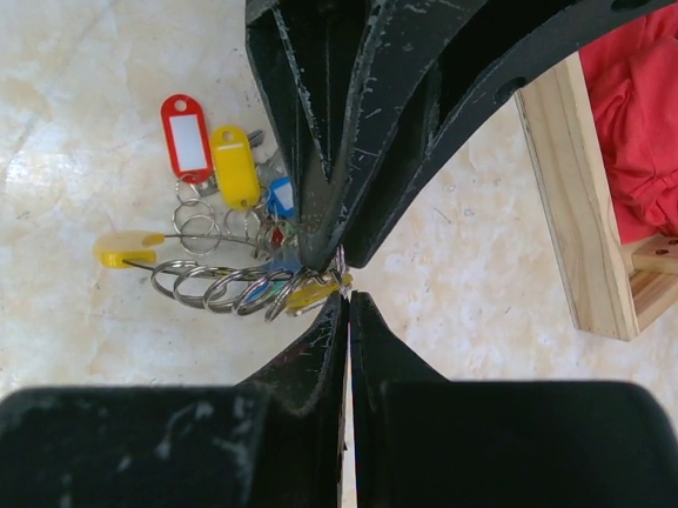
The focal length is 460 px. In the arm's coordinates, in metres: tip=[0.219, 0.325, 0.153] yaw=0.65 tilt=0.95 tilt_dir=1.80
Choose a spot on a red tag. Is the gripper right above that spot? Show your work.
Red tag: at (185, 128)
Spot straight below the gripper: (234, 263)
Gap right in the picture ≈ -0.027 m
Gap up in the picture ≈ 0.075 m
Picture right, in the arm's axes = (cos(yaw), sin(yaw)) = (cos(0.65), sin(0.65)) = (0.796, 0.605)
Picture up, in the arm's axes = (-sin(yaw), cos(yaw)) = (-0.605, 0.796)
Move = gap right × picture right + gap up × picture up = -0.027 × (0.796, 0.605) + 0.075 × (-0.605, 0.796) = (-0.067, 0.043) m
Goal = tip + move = (0.219, 0.325) + (-0.067, 0.043) = (0.152, 0.368) m
Length of the move = √((-0.067)² + 0.043²) = 0.080 m
Lined up (within 0.02 m)? 0.080 ≥ 0.02, so no
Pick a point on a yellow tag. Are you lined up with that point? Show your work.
Yellow tag: at (232, 160)
Spot straight below the gripper: (234, 263)
Gap right in the picture ≈ -0.003 m
Gap up in the picture ≈ 0.059 m
Picture right, in the arm's axes = (cos(yaw), sin(yaw)) = (cos(0.65), sin(0.65)) = (0.796, 0.605)
Picture up, in the arm's axes = (-sin(yaw), cos(yaw)) = (-0.605, 0.796)
Move = gap right × picture right + gap up × picture up = -0.003 × (0.796, 0.605) + 0.059 × (-0.605, 0.796) = (-0.038, 0.045) m
Goal = tip + move = (0.219, 0.325) + (-0.038, 0.045) = (0.181, 0.370) m
Length of the move = √((-0.038)² + 0.045²) = 0.059 m
Lined up (within 0.02 m)? 0.059 ≥ 0.02, so no
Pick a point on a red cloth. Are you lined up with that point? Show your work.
Red cloth: at (663, 74)
Spot straight below the gripper: (234, 263)
Gap right in the picture ≈ 0.295 m
Gap up in the picture ≈ 0.137 m
Picture right, in the arm's axes = (cos(yaw), sin(yaw)) = (cos(0.65), sin(0.65)) = (0.796, 0.605)
Picture up, in the arm's axes = (-sin(yaw), cos(yaw)) = (-0.605, 0.796)
Move = gap right × picture right + gap up × picture up = 0.295 × (0.796, 0.605) + 0.137 × (-0.605, 0.796) = (0.152, 0.288) m
Goal = tip + move = (0.219, 0.325) + (0.152, 0.288) = (0.371, 0.613) m
Length of the move = √(0.152² + 0.288²) = 0.326 m
Lined up (within 0.02 m)? 0.326 ≥ 0.02, so no
